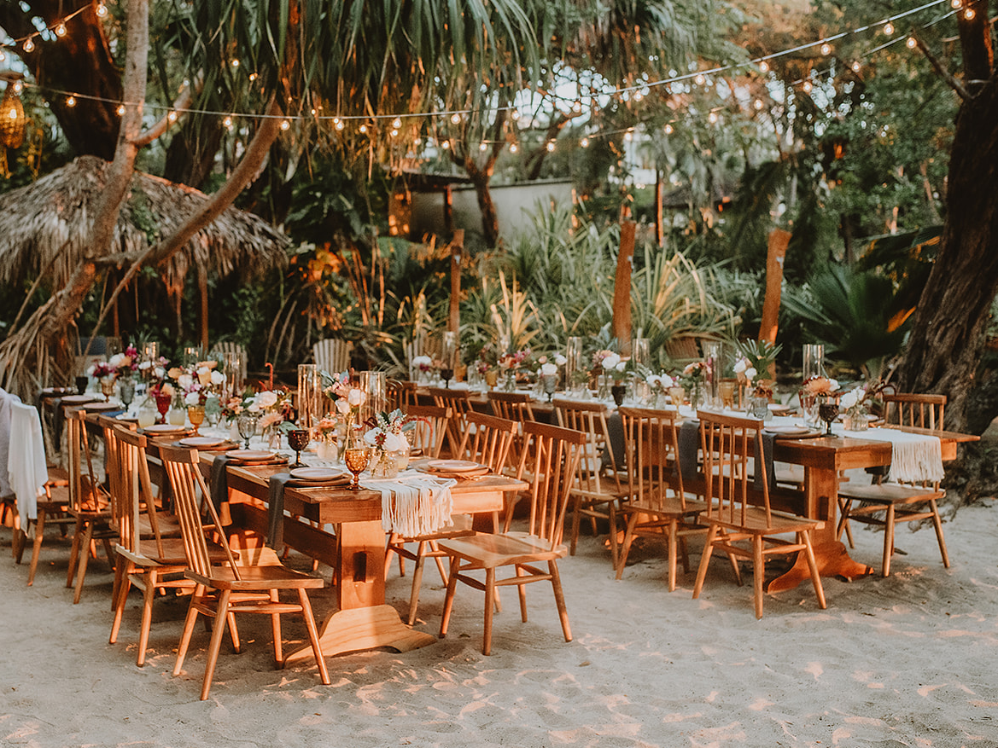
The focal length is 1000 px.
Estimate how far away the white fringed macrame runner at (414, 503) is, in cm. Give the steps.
Edges: (361, 483), (456, 483)
Real size ≈ 38.2 cm
Size in the image = 456 - 361 = 95 px
Depth = focal length * real size / size in the image = 1000 * 38.2 / 95 = 402.1 cm
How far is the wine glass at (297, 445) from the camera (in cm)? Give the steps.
Edges: (295, 427), (302, 465)
Real size ≈ 17.0 cm
Size in the image = sqrt((302 - 295)^2 + (465 - 427)^2) = 39 px
Depth = focal length * real size / size in the image = 1000 * 17.0 / 39 = 435.9 cm
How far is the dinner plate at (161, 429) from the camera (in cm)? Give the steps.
Edges: (138, 430), (188, 429)
Real size ≈ 27.6 cm
Size in the image = sqrt((188 - 138)^2 + (430 - 429)^2) = 50 px
Depth = focal length * real size / size in the image = 1000 * 27.6 / 50 = 552.0 cm
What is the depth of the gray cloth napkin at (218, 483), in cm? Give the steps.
Edges: (219, 455), (218, 510)
Real size ≈ 24.8 cm
Size in the image = sqrt((219 - 218)^2 + (510 - 455)^2) = 55 px
Depth = focal length * real size / size in the image = 1000 * 24.8 / 55 = 450.9 cm
